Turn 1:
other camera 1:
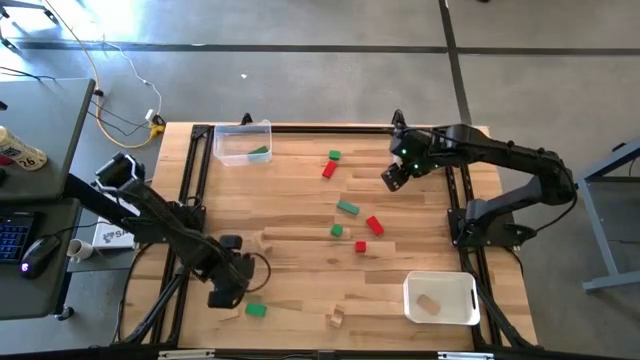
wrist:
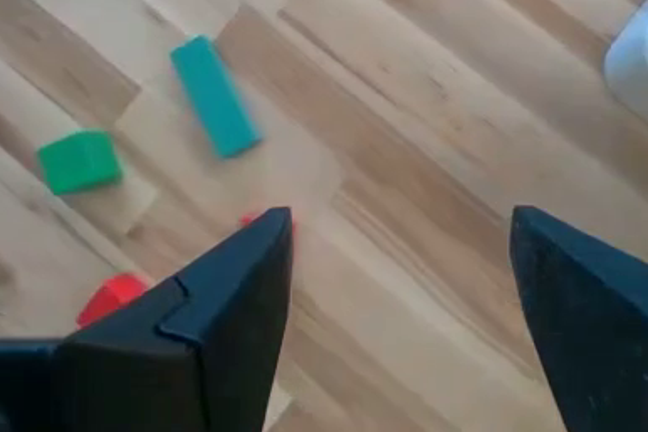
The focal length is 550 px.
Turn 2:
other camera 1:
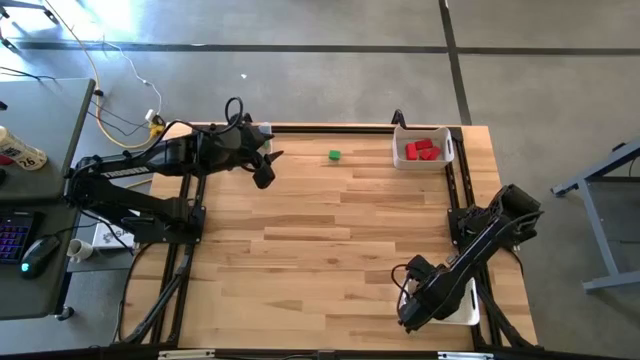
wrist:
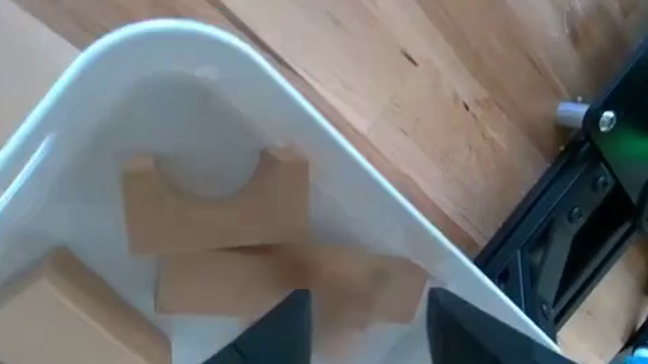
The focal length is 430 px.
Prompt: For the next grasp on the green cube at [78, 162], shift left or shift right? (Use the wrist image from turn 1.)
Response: Left.

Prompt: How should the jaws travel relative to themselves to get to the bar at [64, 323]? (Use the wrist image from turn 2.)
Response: Left by 99 mm / down by 23 mm / forward by 27 mm.

